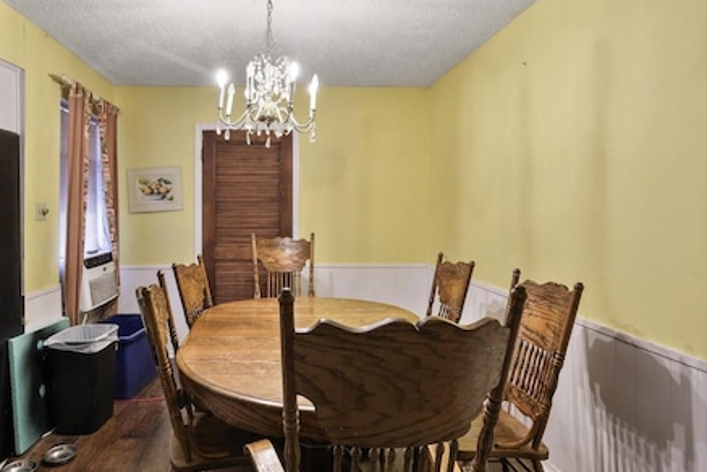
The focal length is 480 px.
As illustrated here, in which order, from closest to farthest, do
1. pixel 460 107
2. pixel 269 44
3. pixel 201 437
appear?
pixel 201 437 < pixel 269 44 < pixel 460 107

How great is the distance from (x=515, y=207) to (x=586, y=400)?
1.08 m

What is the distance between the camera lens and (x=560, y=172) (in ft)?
8.15

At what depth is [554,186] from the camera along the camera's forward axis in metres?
2.54

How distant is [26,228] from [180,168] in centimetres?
165

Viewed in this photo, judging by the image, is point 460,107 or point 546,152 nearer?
point 546,152

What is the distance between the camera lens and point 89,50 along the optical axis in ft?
10.1

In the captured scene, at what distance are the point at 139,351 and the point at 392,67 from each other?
2.85 m

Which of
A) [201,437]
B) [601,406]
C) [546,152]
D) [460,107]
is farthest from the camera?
[460,107]

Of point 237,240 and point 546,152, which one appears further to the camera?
point 237,240

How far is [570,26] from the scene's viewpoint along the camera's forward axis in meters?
2.37

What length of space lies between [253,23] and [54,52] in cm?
136

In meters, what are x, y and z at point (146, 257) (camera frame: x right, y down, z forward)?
(-1.85, 0.19, 4.09)

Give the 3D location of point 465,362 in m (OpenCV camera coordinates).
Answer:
(0.22, 0.25, 1.01)

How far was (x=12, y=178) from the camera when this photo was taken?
7.59 ft

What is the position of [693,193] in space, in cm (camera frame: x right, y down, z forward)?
(112, -15, 176)

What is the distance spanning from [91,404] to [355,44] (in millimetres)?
2763

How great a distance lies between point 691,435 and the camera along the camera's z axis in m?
1.77

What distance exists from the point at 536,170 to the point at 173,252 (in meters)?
2.97

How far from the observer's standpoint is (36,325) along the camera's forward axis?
266 cm

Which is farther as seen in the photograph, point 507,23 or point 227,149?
point 227,149

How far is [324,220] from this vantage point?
429cm

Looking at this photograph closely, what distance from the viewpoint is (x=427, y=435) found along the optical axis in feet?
3.36
